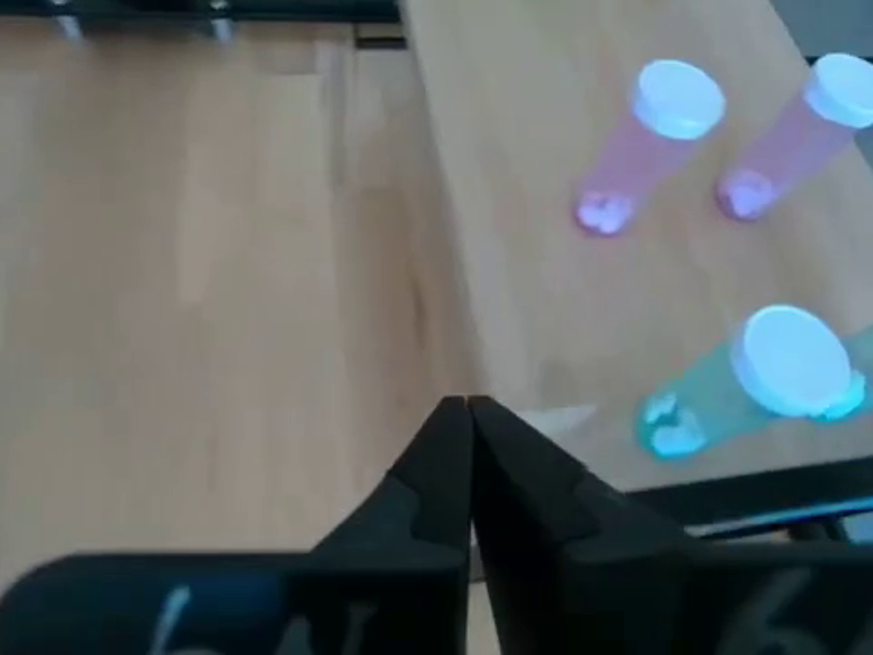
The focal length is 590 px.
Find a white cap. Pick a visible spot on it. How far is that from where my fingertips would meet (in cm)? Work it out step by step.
Where the fingertips would meet: at (479, 421), depth: about 10.9 cm
White cap: at (679, 102), depth: about 17.4 cm
Ahead = object depth - fingertip depth = 17.4 - 10.9 = 6.5 cm
Right of the fingertips: about 6.6 cm
Down from the fingertips: about -8.4 cm
Total distance = sqrt(ahead^2 + right^2 + down^2) = sqrt(6.5^2 + 6.6^2 + (-8.4)^2) = 12.5 cm
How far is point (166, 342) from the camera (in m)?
0.337
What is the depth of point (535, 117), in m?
0.249
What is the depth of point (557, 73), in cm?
26.3
